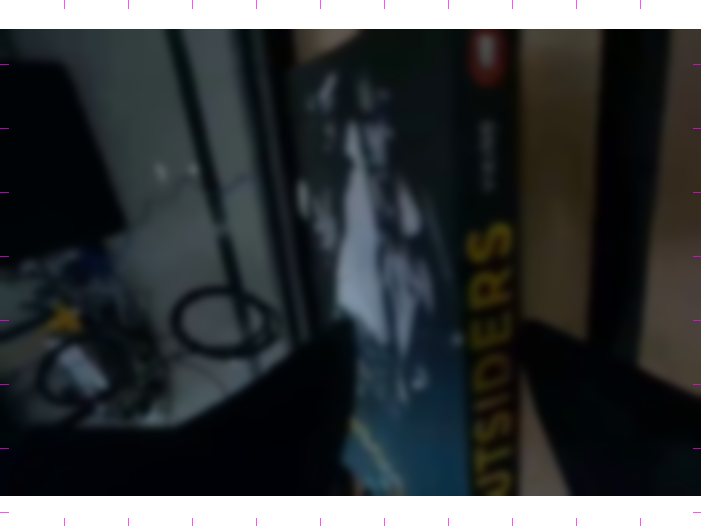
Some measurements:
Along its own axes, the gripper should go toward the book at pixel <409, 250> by 8 millimetres left and 26 millimetres up.
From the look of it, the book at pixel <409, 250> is 95 millimetres from the camera.
